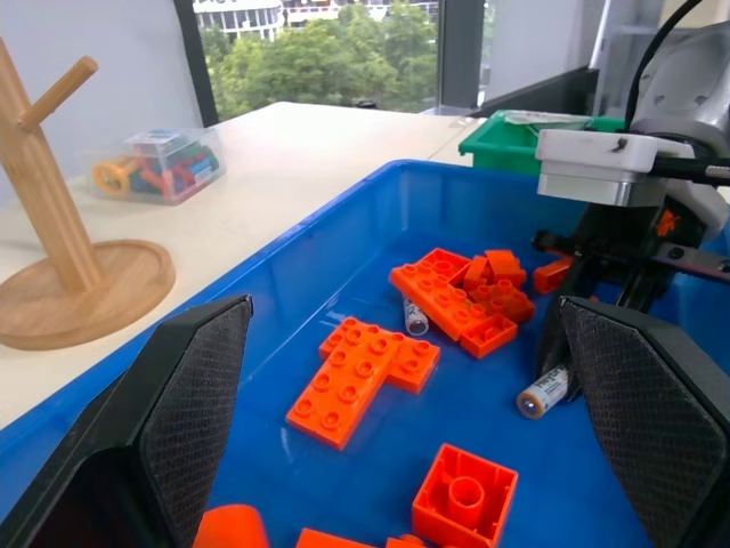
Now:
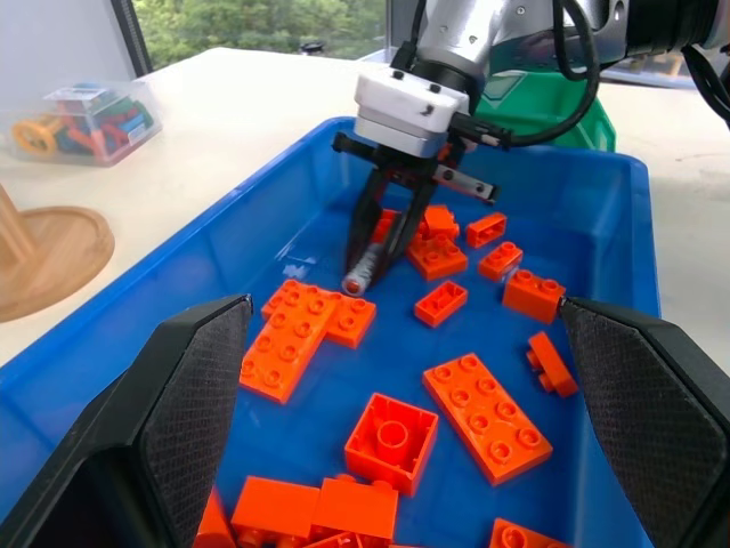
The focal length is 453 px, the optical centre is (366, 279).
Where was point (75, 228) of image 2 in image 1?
[141, 261]
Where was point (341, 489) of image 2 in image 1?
out of view
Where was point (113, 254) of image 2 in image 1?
[174, 286]
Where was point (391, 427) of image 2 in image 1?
[465, 484]
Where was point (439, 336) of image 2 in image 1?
[511, 387]
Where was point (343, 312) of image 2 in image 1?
[406, 354]
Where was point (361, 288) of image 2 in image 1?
[424, 329]
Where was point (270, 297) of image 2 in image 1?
[329, 334]
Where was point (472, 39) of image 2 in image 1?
moved
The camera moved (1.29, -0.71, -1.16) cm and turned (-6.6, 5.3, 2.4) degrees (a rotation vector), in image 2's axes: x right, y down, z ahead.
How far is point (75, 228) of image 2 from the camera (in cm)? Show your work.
Match in image 1: (141, 261)
Lens distortion: small
With the camera's turn undone = (141, 261) rotated by (6.6, -5.3, -2.4) degrees = (82, 217)
Parallax in y = 217 - 228 = -11 px
Pixels from centre = 217 - 279 = -62 px
Depth = (focal length × move down - pixels from centre × move ahead) / parallax = (453 × (-0.71) - (-62) × (-1.16)) / (-11) = (-321.63 - 71.92) / (-11) = -393.55 / (-11) = 35.8 cm
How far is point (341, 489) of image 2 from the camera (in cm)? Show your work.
Match in image 1: out of view, so can't triangulate
Depth ≈ 17.7 cm
